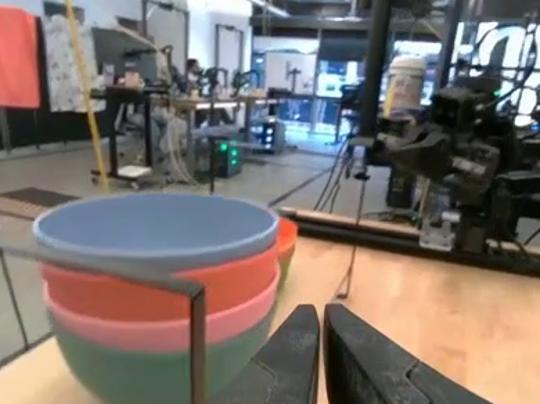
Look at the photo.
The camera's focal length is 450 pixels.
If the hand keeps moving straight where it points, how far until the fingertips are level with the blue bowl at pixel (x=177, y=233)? around 239 millimeters
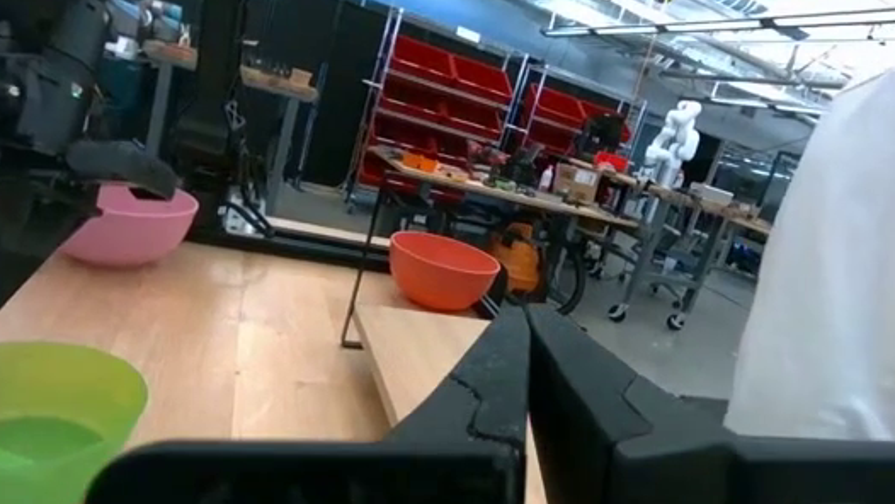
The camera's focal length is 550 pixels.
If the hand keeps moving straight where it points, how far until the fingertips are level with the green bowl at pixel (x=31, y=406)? around 186 millimeters
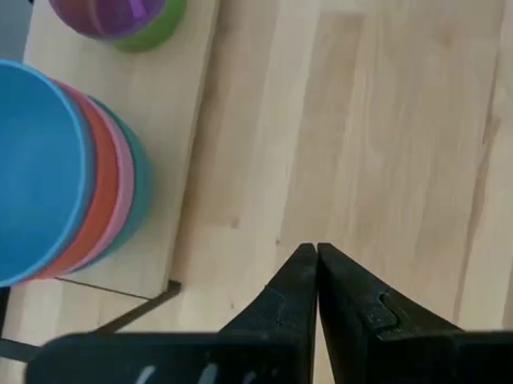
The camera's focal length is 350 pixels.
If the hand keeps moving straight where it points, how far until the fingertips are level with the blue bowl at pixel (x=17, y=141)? around 179 millimeters
